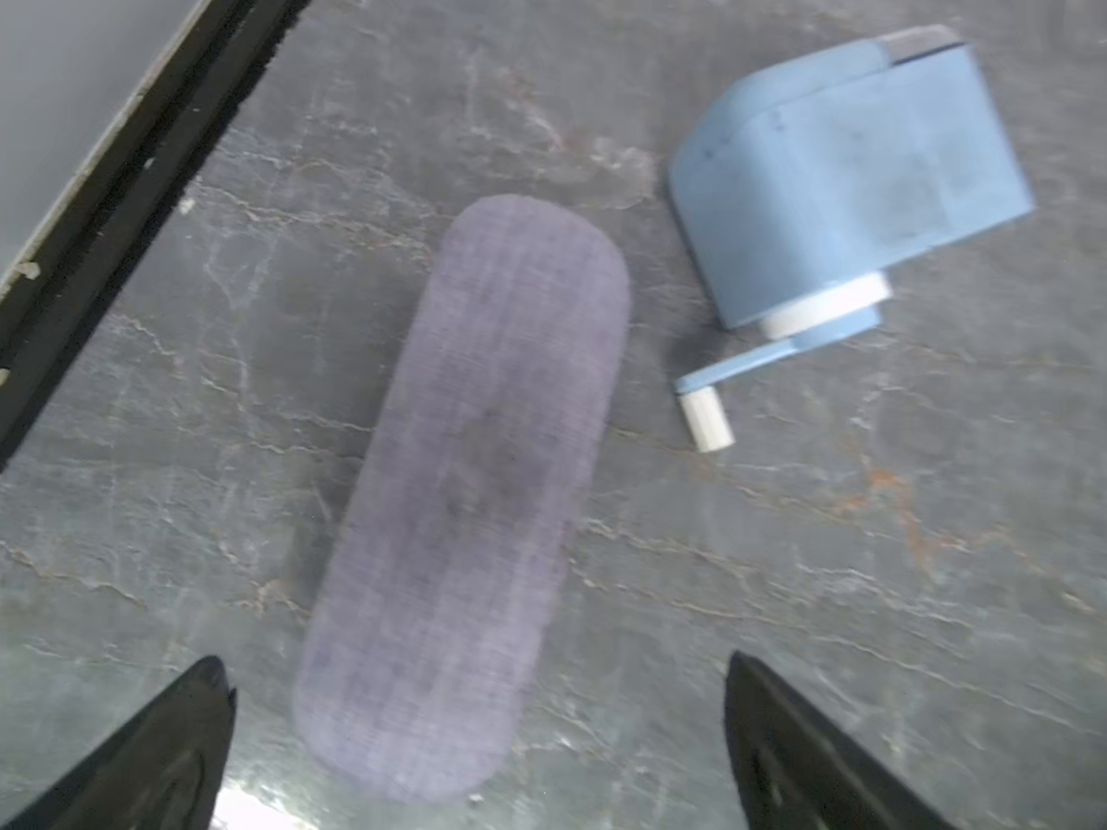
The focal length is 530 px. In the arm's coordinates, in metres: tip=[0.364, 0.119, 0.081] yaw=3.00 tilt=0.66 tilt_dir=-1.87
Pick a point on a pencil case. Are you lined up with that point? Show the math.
Pencil case: pixel (467, 487)
Where the gripper would land, going straight down: (461, 614)
Offset right in the picture: about 0.002 m
Offset up in the picture: about 0.031 m
Picture right, in the arm's axes = (cos(yaw), sin(yaw)) = (cos(3.00), sin(3.00)) = (-0.990, 0.141)
Picture up, in the arm's axes = (-sin(yaw), cos(yaw)) = (-0.141, -0.990)
Move = offset right * picture right + offset up * picture up = 0.002 * (-0.990, 0.141) + 0.031 * (-0.141, -0.990) = (-0.006, -0.030) m
Target = tip + move = (0.364, 0.119) + (-0.006, -0.030) = (0.358, 0.089) m
Length of the move = sqrt((-0.006)^2 + (-0.030)^2) = 0.031 m
Lined up (within 0.02 m)? 0.031 >= 0.02, so no
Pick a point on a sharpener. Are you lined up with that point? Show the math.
Sharpener: pixel (850, 168)
Where the gripper would land, going straight down: (461, 614)
Offset right in the picture: about 0.106 m
Offset up in the picture: about 0.112 m
Picture right, in the arm's axes = (cos(yaw), sin(yaw)) = (cos(3.00), sin(3.00)) = (-0.990, 0.141)
Picture up, in the arm's axes = (-sin(yaw), cos(yaw)) = (-0.141, -0.990)
Move = offset right * picture right + offset up * picture up = 0.106 * (-0.990, 0.141) + 0.112 * (-0.141, -0.990) = (-0.121, -0.096) m
Target = tip + move = (0.364, 0.119) + (-0.121, -0.096) = (0.243, 0.023) m
Length of the move = sqrt((-0.121)^2 + (-0.096)^2) = 0.154 m
Lined up (within 0.02 m)? 0.154 >= 0.02, so no
